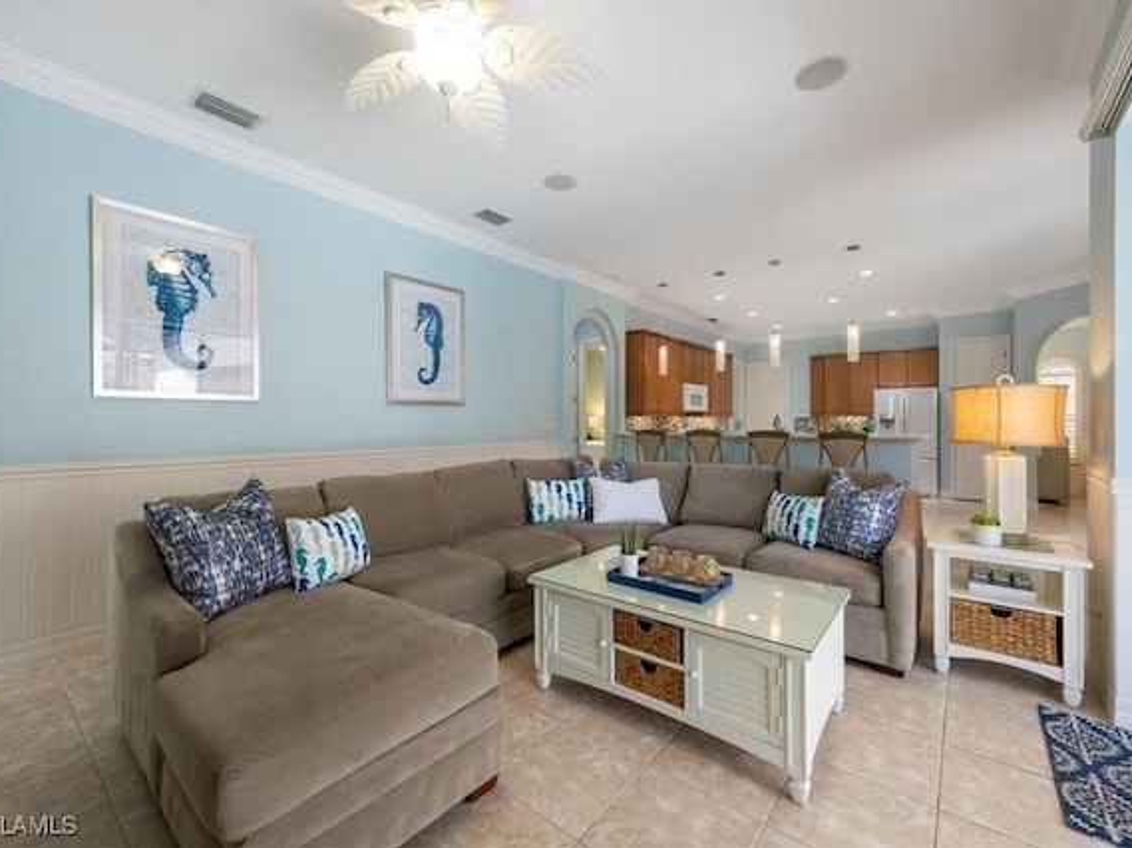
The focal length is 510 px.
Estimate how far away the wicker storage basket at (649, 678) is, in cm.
195.3
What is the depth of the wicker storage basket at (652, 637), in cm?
195.4
